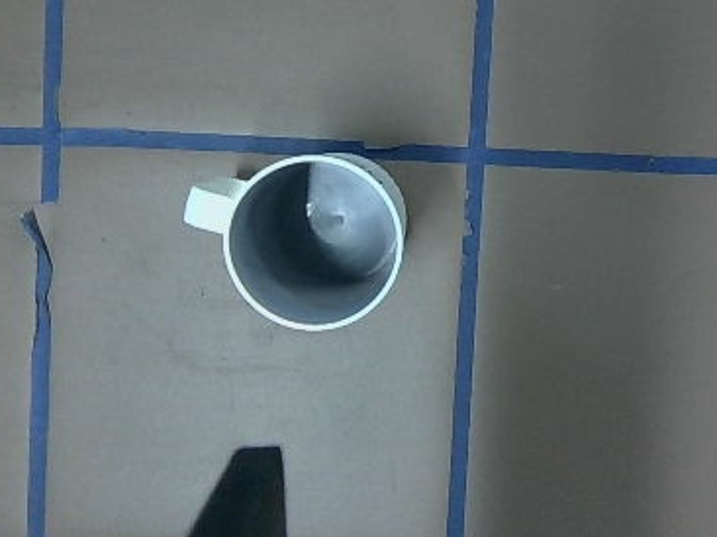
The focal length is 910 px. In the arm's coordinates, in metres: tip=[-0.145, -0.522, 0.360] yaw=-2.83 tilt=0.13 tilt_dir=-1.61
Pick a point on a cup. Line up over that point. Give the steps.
Cup: at (310, 230)
Going straight down, the gripper lands at: (482, 253)
Error right in the picture ~ -0.098 m
Error up in the picture ~ 0.016 m
Picture right, in the arm's axes = (cos(yaw), sin(yaw)) = (cos(-2.83), sin(-2.83)) = (-0.952, -0.307)
Picture up, in the arm's axes = (-sin(yaw), cos(yaw)) = (0.307, -0.952)
Move = error right * picture right + error up * picture up = -0.098 * (-0.952, -0.307) + 0.016 * (0.307, -0.952) = (0.098, 0.015) m
Goal = tip + move = (-0.145, -0.522) + (0.098, 0.015) = (-0.047, -0.507) m
Distance to move = sqrt(0.098**2 + 0.015**2) = 0.099 m
Lined up already (within 0.02 m)? 0.099 >= 0.02, so no
